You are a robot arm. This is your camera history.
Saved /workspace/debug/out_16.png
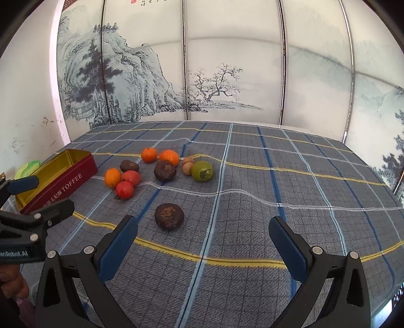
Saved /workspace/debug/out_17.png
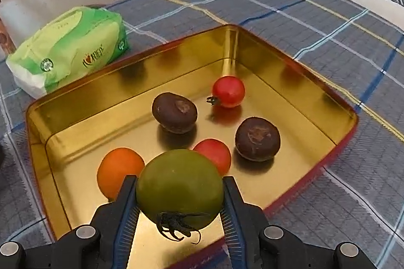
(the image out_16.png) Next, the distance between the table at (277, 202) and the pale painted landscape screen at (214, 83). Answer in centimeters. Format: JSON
{"answer_cm": 66.9}
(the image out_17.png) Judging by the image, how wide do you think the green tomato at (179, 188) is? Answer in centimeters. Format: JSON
{"answer_cm": 3.6}
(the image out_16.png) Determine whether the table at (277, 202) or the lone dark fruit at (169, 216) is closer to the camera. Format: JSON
{"answer": "lone dark fruit"}
